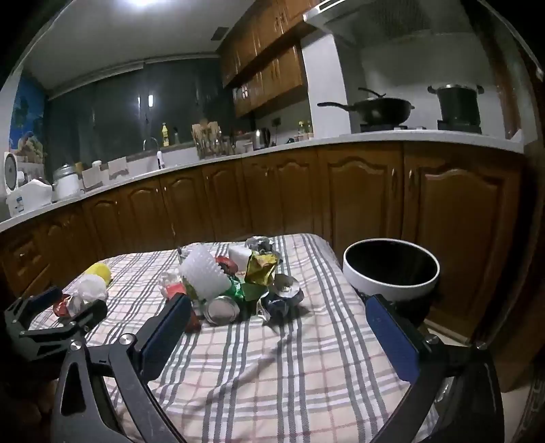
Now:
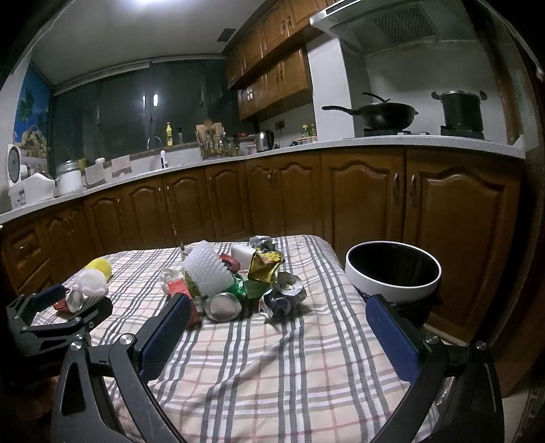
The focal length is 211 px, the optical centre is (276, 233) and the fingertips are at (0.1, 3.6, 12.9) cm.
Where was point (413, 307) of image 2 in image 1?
[412, 304]
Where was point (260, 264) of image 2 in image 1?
[257, 267]
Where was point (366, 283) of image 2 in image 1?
[364, 283]
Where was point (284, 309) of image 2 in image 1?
[282, 311]
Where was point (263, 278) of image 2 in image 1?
[259, 281]
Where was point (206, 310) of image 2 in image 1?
[205, 314]
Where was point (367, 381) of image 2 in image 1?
[365, 383]
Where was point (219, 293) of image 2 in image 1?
[217, 297]
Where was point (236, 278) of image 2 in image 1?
[233, 281]
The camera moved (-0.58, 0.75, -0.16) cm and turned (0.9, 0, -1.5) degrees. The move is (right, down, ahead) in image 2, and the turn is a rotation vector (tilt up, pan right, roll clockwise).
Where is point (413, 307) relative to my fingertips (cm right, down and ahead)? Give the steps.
Same point in image 1: (412, 304)
Lens distortion: too large to triangulate
Depth by eye ≈ 26.7 cm
Right of the camera ≈ 21.7 cm
Down from the camera ≈ 11.7 cm
From the fingertips = (right, down, depth) - fingertips = (21.7, 11.7, 26.7) - (0.1, 3.6, 12.9) = (21.6, 8.1, 13.8) cm
Between the fingers? no
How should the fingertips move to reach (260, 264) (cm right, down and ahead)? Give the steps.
Same point in image 1: (257, 267)
Lens distortion: small
Corrected for the turn = (257, 267) rotated by (-0.9, 0, 1.5) degrees = (256, 270)
Shift in y = 270 - 264 = 6 px, too small to triangulate
Depth by eye ≈ 28.7 cm
Right of the camera = (x - centre x) · depth / focal length = (260 - 276) · 28.7 / 211 = -2.2 cm
Down from the camera = (y - centre y) · depth / focal length = (264 - 233) · 28.7 / 211 = 4.2 cm
From the fingertips = (right, down, depth) - fingertips = (-2.2, 4.2, 28.7) - (0.1, 3.6, 12.9) = (-2.3, 0.6, 15.8) cm
Between the fingers? no
